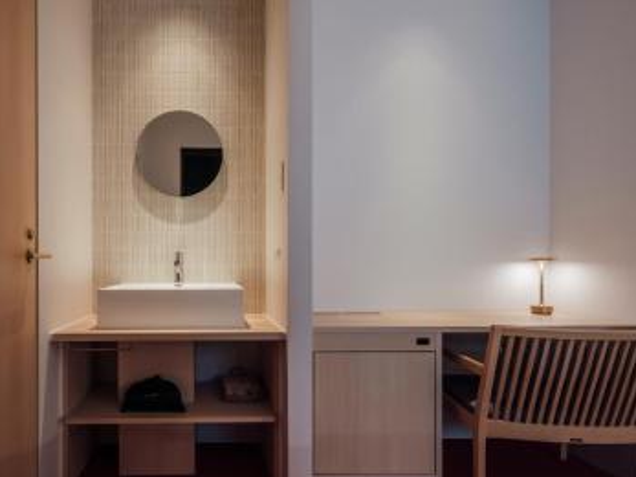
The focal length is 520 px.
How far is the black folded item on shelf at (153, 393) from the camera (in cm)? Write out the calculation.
Edge pixels: (120, 405), (185, 405)
Real size ~ 28.8 cm
Apparent size = 185 - 120 = 65 px
Distance = focal length * real size / apparent size = 520 * 28.8 / 65 = 230.4 cm
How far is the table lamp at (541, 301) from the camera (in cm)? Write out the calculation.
Edge pixels: (541, 256), (541, 315)
Real size ~ 32.6 cm
Apparent size = 315 - 256 = 59 px
Distance = focal length * real size / apparent size = 520 * 32.6 / 59 = 287.3 cm
